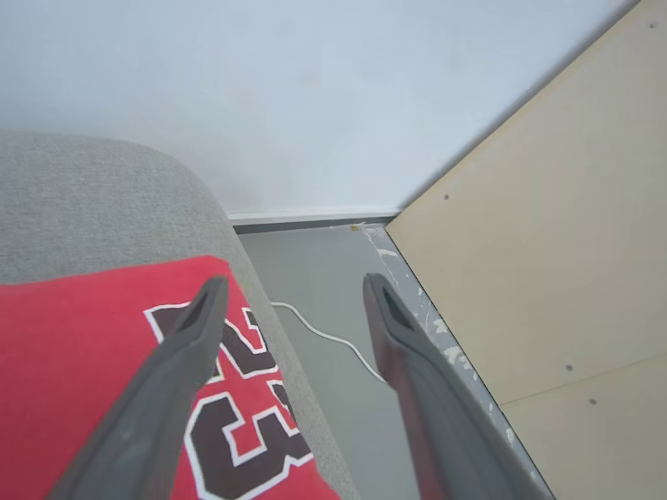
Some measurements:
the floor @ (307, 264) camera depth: 87.9 cm.
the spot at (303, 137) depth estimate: 55.3 cm.
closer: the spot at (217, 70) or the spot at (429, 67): The spot at (217, 70).
